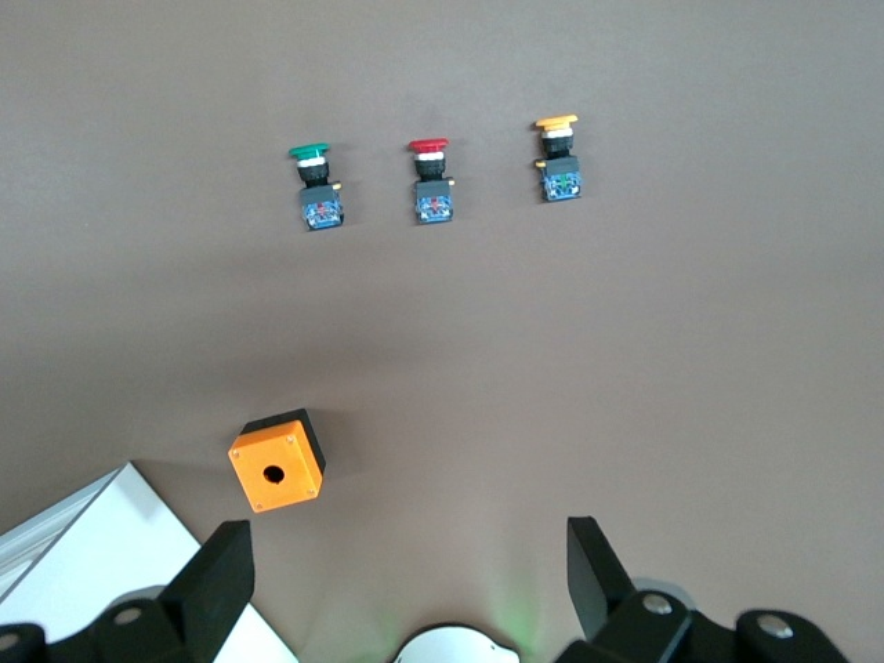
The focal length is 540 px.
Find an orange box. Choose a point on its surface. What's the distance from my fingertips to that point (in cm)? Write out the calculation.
Where the fingertips would meet: pixel (410, 528), depth ~ 16.4 cm
Orange box: pixel (278, 459), depth ~ 54.6 cm
Ahead = object depth - fingertip depth = 54.6 - 16.4 = 38.2 cm
Right of the fingertips ~ -16.0 cm
Down from the fingertips ~ 6.9 cm
Total distance = sqrt(ahead**2 + right**2 + down**2) = sqrt(38.2**2 + (-16.0)**2 + 6.9**2) = 42.0 cm
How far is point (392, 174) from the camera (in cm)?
52.8
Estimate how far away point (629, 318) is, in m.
0.587
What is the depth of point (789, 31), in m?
0.506
